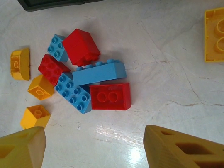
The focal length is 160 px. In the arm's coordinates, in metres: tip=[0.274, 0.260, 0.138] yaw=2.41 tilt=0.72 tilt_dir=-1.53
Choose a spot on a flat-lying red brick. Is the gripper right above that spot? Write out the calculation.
Flat-lying red brick: at (110, 96)
Going straight down, the gripper lands at: (147, 104)
Gap right in the picture ≈ -0.038 m
Gap up in the picture ≈ 0.010 m
Picture right, in the arm's axes = (cos(yaw), sin(yaw)) = (cos(2.41), sin(2.41)) = (-0.744, 0.668)
Picture up, in the arm's axes = (-sin(yaw), cos(yaw)) = (-0.668, -0.744)
Move = gap right · picture right + gap up · picture up = -0.038 · (-0.744, 0.668) + 0.010 · (-0.668, -0.744) = (0.022, -0.033) m
Target = tip + move = (0.274, 0.260) + (0.022, -0.033) = (0.296, 0.227) m
Distance to move = √(0.022² + (-0.033)²) = 0.040 m
Lined up (within 0.02 m)? 0.040 ≥ 0.02, so no
